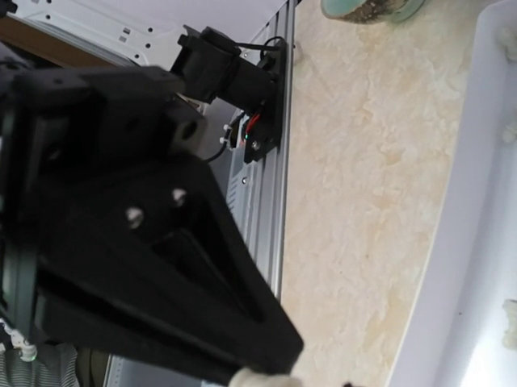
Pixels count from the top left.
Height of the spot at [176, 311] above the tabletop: 17.5 centimetres
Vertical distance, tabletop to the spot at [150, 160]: 19.0 centimetres
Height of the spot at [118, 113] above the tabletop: 20.6 centimetres
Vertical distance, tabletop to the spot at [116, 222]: 19.7 centimetres
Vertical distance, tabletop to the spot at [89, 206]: 20.5 centimetres
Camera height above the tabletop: 21.4 centimetres
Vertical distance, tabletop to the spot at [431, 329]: 2.0 centimetres
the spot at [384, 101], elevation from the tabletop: 0.0 centimetres
